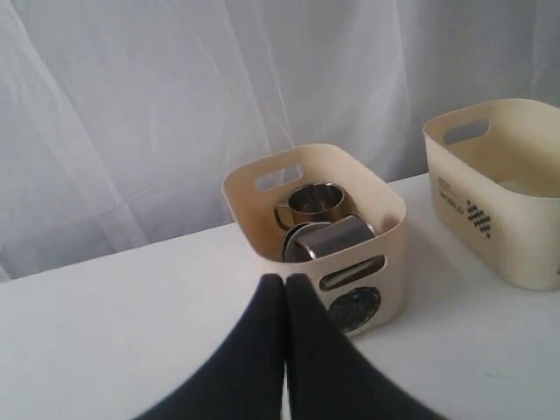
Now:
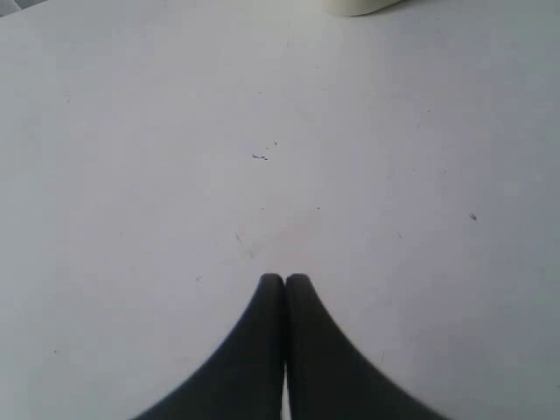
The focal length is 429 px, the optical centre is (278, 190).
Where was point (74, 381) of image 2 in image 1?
out of view
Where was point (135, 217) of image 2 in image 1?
out of view
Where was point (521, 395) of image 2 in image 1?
out of view
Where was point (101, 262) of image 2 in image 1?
out of view
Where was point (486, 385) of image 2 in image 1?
out of view
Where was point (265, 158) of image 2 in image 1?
out of view
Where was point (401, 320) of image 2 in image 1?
out of view
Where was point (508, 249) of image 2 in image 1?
out of view
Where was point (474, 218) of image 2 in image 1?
out of view
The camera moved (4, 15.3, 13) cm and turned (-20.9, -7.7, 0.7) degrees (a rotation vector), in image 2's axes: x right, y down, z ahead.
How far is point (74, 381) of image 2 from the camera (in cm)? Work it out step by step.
Same point in image 1: out of view, so can't triangulate
Estimated depth: about 23.2 cm
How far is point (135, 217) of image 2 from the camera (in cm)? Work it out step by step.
Same point in image 1: out of view, so can't triangulate
Estimated depth: about 30.3 cm
